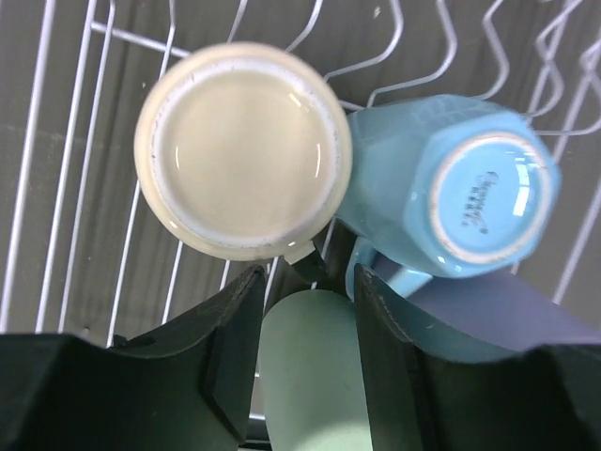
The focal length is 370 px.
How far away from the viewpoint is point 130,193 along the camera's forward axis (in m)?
0.234

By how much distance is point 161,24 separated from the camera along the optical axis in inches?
8.54

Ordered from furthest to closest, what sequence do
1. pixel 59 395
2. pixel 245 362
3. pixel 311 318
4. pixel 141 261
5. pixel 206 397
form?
pixel 141 261
pixel 311 318
pixel 245 362
pixel 206 397
pixel 59 395

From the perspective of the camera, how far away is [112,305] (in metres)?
0.247

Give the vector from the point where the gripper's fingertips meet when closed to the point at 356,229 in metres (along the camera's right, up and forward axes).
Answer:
(0.023, 0.017, 0.022)

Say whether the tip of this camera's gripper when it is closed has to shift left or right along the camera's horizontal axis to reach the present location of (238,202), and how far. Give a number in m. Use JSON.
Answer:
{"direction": "left", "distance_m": 0.026}

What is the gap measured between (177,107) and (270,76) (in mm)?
35

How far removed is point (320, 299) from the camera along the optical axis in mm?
233

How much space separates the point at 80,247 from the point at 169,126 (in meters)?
0.154

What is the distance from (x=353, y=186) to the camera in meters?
0.157

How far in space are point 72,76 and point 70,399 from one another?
0.237m

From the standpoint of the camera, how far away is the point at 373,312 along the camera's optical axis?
101 mm

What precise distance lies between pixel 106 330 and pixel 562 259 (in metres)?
0.352

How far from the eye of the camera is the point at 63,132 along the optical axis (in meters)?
0.221

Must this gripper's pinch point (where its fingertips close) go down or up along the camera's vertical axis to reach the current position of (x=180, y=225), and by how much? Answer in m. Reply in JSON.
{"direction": "up", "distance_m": 0.019}

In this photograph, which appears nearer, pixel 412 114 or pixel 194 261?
pixel 412 114

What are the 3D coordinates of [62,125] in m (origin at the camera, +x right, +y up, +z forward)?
(-0.148, 0.061, 0.221)

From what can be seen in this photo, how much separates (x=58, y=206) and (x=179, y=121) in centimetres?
15.2

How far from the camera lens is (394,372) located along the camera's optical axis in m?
0.077

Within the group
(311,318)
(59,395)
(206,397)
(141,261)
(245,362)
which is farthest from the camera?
(141,261)

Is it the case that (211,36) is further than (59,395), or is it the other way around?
(211,36)

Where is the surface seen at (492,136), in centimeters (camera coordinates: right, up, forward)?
(6.4, 3.1, 12.4)

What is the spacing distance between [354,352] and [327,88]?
0.416 feet

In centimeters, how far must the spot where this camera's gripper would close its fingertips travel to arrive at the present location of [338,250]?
10.4

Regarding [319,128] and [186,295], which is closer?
[319,128]

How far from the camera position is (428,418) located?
0.199 feet

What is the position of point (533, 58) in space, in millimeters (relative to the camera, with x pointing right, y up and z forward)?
(162, 119, 257)
